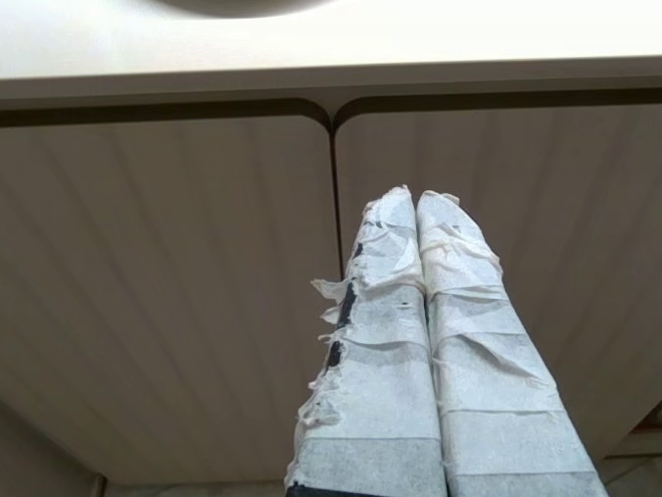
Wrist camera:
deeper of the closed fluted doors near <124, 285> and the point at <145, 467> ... The point at <145, 467>.
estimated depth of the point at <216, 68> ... 38 cm.
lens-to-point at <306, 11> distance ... 41 cm.
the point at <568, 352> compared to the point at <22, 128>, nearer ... The point at <22, 128>.
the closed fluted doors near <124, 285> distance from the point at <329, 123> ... 26 cm.
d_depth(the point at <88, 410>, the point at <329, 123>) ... 40 cm.
